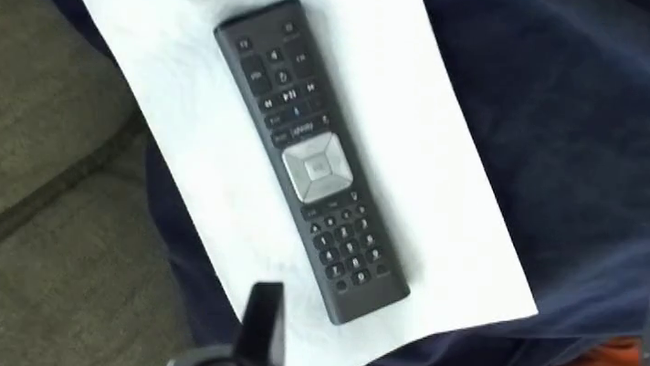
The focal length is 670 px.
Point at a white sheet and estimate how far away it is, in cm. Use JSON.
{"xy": [423, 181], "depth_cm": 39.7}
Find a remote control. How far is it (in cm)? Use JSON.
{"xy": [318, 166], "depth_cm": 38.6}
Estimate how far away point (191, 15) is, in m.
0.372
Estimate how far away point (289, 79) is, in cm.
37.5
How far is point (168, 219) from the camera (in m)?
0.422
